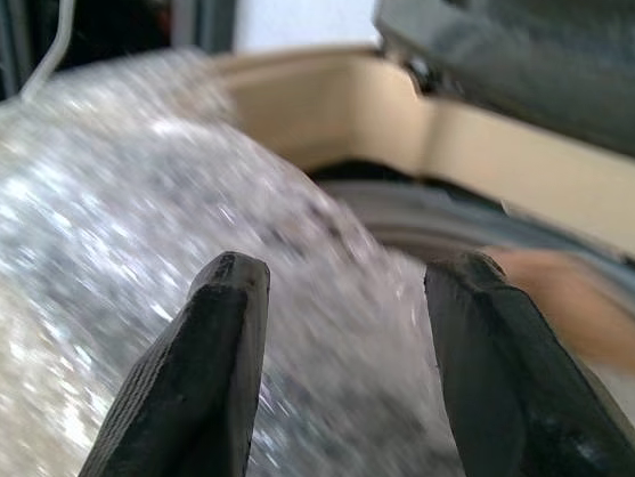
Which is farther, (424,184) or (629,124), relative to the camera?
(424,184)

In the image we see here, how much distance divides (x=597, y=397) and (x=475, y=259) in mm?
39

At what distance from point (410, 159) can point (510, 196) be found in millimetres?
100

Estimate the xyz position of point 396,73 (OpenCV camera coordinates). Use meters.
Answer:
(0.073, -0.154, 0.425)

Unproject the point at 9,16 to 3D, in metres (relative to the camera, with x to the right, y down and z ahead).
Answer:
(-0.674, -0.485, 0.973)

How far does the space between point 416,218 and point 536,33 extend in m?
0.190

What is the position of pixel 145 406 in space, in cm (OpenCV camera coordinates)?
(-2.3, 2.2, 5.9)

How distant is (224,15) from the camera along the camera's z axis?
0.727 meters

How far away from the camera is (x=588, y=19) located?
0.357 m

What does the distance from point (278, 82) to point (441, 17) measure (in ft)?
0.615

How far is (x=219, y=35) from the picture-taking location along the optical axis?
0.738 meters

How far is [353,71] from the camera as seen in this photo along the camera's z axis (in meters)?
0.400

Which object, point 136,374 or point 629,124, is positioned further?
point 629,124

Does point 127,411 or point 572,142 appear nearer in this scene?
point 127,411

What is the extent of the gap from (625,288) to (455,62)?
0.807 ft

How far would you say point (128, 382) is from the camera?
0.209 ft

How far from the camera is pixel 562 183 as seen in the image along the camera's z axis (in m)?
0.397

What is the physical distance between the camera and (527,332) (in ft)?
0.218

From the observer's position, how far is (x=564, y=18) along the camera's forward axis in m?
0.365

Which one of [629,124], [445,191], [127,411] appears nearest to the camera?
[127,411]

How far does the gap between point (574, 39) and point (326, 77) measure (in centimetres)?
19.9

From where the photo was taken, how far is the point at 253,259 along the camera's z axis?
95mm

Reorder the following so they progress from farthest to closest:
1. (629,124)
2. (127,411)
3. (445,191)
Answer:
(445,191)
(629,124)
(127,411)
